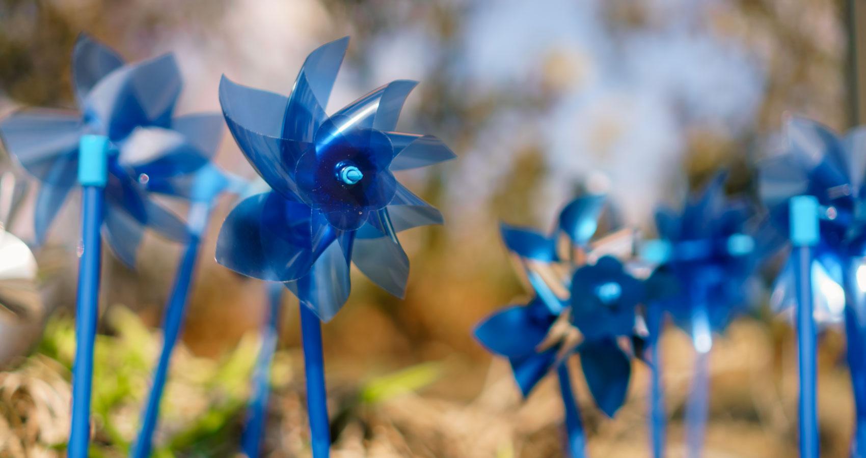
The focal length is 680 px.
Question: From where this photo was taken, how far away is the spot at (620, 348)? (Unit: meters)
Answer: 0.435

Question: Camera distance of the blue plastic stick near (88, 288)? (Unit: meters)
Answer: 0.373

Question: As seen in the photo, which lies farther from the camera: the pinwheel stem near (315, 382) or the spot at (151, 139)?
Answer: spot at (151, 139)

Question: At what distance from the camera does the dark blue pinwheel center near (347, 175) appear? (Unit: meters)
Answer: 0.328

